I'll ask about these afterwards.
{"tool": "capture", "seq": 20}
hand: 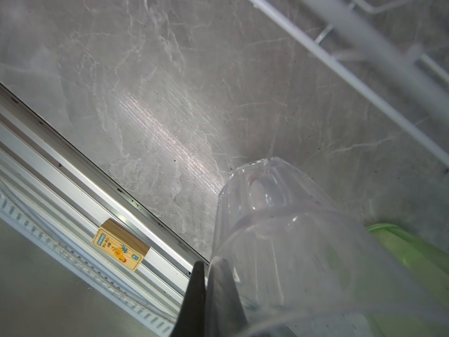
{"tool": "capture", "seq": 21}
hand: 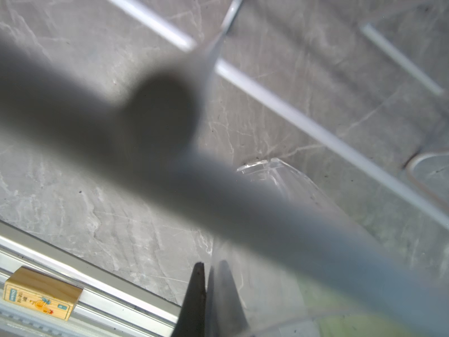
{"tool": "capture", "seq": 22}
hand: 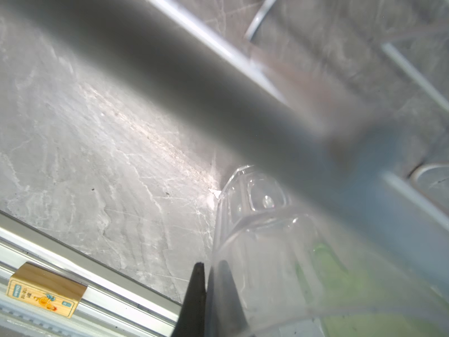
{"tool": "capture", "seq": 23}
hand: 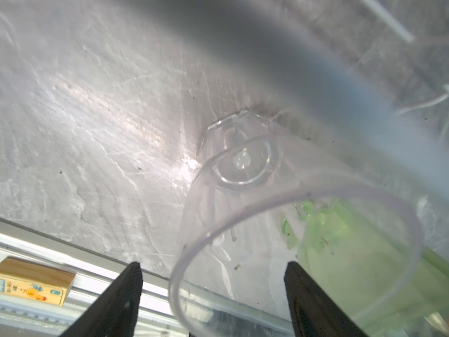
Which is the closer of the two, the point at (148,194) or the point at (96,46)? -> the point at (96,46)
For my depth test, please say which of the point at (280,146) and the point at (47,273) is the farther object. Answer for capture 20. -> the point at (47,273)
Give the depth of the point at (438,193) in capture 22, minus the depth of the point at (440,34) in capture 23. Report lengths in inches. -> 1.3 inches
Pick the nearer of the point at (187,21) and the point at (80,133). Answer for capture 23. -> the point at (187,21)
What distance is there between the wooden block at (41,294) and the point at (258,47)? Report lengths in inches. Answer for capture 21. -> roughly 10.3 inches
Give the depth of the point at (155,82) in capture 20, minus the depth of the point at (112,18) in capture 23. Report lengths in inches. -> 2.7 inches
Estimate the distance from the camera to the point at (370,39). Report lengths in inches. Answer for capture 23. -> roughly 4.6 inches
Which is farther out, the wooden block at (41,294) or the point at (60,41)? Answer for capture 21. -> the wooden block at (41,294)
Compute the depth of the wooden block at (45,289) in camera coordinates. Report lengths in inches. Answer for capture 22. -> roughly 6.6 inches
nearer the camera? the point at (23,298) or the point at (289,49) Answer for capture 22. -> the point at (289,49)
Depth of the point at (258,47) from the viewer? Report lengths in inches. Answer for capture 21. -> roughly 4.2 inches
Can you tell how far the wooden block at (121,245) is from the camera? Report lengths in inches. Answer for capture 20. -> roughly 8.4 inches
